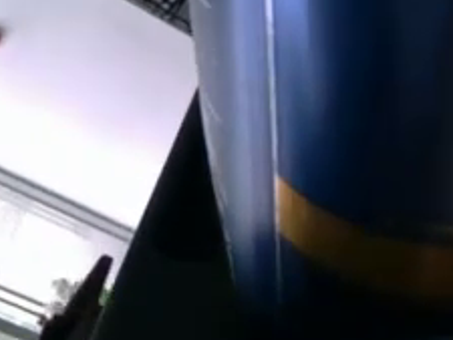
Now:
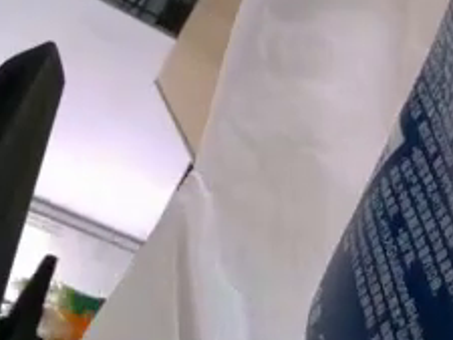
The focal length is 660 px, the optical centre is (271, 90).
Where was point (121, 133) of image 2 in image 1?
[153, 138]
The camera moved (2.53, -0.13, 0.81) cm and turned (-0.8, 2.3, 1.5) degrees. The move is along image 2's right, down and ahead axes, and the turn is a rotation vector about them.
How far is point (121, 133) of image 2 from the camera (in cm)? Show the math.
Match in image 1: (153, 138)
Lens distortion: small
Without the rotation = (153, 138) rotated by (0.8, -2.3, -1.5) degrees = (127, 133)
Disparity in x = 127 - 121 = 6 px, too small to triangulate
Estimated depth ~ 293.4 cm
